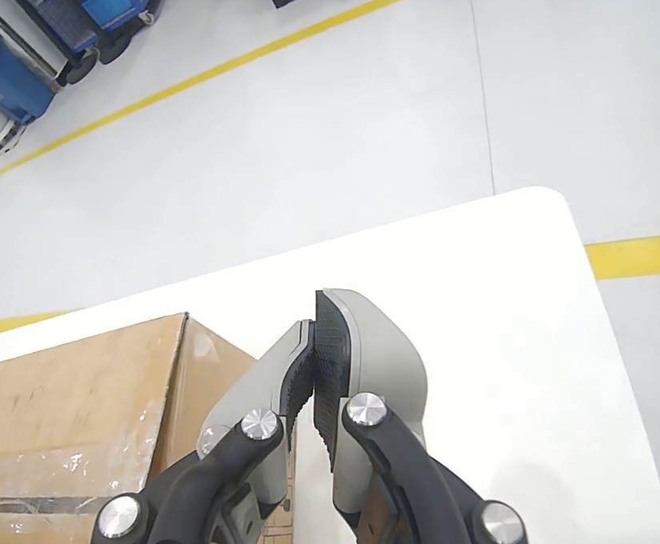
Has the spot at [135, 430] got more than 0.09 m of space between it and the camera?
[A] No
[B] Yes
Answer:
[B] Yes
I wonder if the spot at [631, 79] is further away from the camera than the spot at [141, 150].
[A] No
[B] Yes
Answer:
[A] No
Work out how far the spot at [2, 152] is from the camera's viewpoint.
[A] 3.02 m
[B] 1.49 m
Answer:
[A] 3.02 m
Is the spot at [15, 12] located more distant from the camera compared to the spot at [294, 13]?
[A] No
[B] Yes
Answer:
[B] Yes
